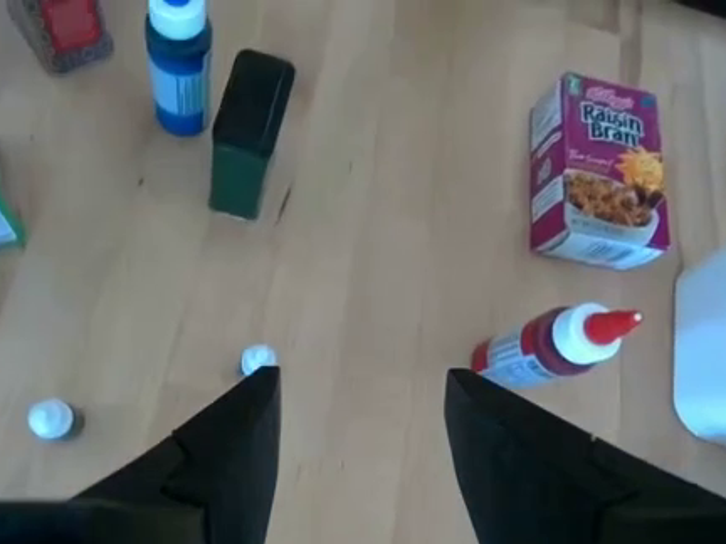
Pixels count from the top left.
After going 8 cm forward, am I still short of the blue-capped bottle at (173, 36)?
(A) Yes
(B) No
A
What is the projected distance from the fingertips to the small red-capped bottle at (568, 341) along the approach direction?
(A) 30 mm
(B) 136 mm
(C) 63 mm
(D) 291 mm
B
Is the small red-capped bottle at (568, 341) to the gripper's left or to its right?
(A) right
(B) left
A
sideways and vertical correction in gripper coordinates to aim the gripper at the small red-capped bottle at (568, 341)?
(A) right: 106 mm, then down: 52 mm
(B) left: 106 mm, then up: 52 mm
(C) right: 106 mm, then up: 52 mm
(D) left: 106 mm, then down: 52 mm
A
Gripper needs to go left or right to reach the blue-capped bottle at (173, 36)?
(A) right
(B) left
B
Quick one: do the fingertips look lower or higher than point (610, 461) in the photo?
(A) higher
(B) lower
A
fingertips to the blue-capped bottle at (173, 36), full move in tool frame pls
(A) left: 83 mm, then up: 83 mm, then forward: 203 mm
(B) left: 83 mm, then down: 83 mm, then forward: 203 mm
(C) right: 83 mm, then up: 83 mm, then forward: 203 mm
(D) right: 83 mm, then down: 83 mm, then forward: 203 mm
A
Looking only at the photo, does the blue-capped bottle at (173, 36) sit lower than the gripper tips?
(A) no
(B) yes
A
